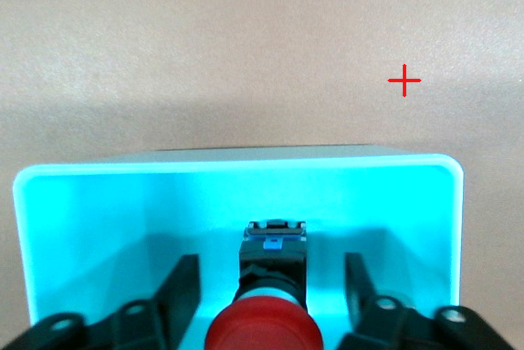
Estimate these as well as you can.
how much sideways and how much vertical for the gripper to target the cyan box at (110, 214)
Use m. left: 0.071 meters and up: 0.028 meters
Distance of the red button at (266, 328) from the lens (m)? 0.106 meters
